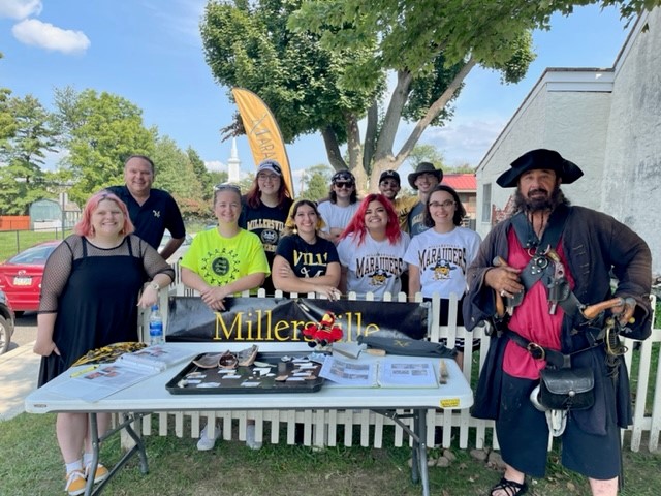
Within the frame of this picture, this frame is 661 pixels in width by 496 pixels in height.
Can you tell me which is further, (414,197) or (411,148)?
(411,148)

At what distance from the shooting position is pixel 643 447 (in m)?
3.21

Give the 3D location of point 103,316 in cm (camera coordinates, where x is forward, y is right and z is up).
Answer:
(263, -142, -43)

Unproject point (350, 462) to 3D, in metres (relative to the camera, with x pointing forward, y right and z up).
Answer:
(3.07, 0.15, -1.57)

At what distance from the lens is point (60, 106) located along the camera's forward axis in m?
42.2

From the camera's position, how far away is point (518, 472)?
2.61m

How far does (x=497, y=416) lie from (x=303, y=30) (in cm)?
401

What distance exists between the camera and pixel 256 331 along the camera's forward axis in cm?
295

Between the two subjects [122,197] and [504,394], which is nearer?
[504,394]

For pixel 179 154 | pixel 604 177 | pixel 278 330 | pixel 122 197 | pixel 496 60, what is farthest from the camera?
pixel 179 154

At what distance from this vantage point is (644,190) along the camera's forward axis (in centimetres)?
685

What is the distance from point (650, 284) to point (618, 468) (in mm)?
1004

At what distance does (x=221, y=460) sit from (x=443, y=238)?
2.34 metres

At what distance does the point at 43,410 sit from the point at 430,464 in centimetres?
247

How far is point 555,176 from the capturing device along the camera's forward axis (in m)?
2.34

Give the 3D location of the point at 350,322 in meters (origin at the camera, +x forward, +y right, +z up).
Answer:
(2.92, 0.14, -0.52)

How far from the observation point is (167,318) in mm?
3035

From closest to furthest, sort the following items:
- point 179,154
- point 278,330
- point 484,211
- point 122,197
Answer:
1. point 278,330
2. point 122,197
3. point 484,211
4. point 179,154

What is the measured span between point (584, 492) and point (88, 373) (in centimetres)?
311

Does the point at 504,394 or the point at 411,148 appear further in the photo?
the point at 411,148

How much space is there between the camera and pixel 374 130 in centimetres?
1539

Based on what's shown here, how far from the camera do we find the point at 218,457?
123 inches

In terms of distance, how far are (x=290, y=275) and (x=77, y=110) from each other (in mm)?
45462
